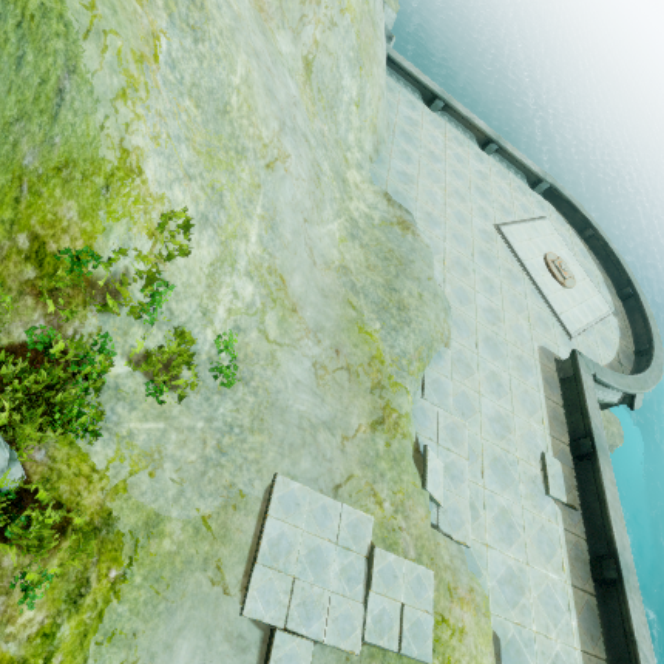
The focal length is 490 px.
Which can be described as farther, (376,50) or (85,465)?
(376,50)

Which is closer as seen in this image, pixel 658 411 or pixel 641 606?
pixel 641 606

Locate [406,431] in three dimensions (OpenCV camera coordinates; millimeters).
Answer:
(1809, 2416, 12617)

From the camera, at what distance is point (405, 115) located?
2221 centimetres

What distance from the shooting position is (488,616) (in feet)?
38.4

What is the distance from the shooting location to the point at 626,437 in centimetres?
4338

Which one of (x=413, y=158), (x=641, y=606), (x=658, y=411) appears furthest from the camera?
(x=658, y=411)

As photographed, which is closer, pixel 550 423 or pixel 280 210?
pixel 280 210

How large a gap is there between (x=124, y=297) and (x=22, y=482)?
342 cm

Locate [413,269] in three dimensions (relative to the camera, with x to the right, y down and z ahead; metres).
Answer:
(2.56, -2.07, 16.02)

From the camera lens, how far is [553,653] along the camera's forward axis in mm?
12918

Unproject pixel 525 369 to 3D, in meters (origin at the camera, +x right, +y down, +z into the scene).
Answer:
(6.77, 1.26, 18.13)

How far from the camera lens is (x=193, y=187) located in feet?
30.1

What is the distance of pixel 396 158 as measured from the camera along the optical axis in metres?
19.8

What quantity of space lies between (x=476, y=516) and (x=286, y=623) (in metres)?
6.58

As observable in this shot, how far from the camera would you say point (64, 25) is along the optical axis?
606 centimetres

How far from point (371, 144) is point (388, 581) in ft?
48.1

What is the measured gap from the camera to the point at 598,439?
17052mm

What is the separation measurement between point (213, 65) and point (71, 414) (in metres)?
7.13

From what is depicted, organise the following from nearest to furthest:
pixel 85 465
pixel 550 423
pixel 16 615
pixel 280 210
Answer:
1. pixel 16 615
2. pixel 85 465
3. pixel 280 210
4. pixel 550 423

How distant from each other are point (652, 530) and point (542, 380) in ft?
109

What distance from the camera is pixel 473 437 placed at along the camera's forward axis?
14785 millimetres

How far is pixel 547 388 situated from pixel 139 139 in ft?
52.5
